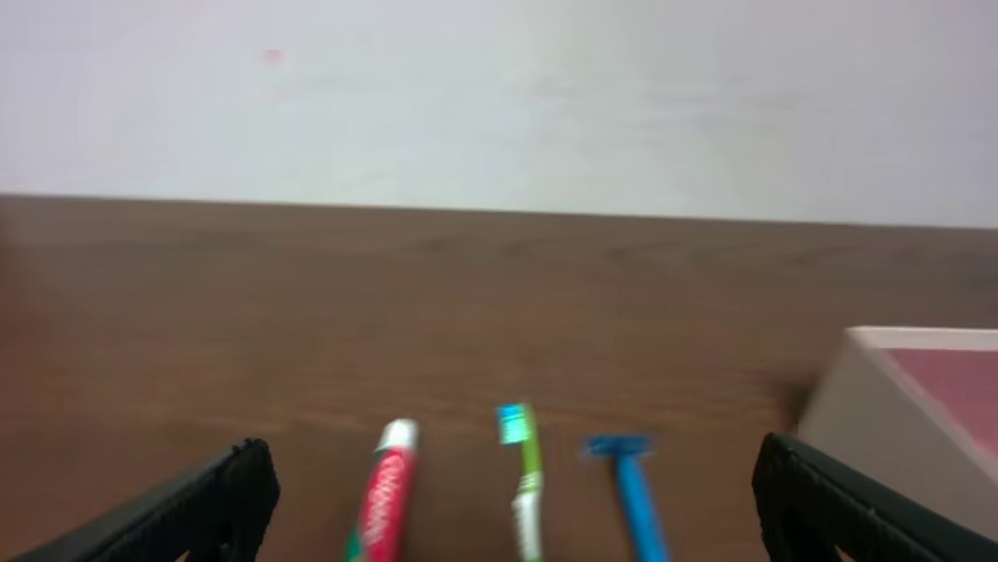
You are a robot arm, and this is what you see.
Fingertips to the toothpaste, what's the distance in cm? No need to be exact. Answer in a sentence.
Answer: From the fingertips, the distance to the toothpaste comes to 18 cm.
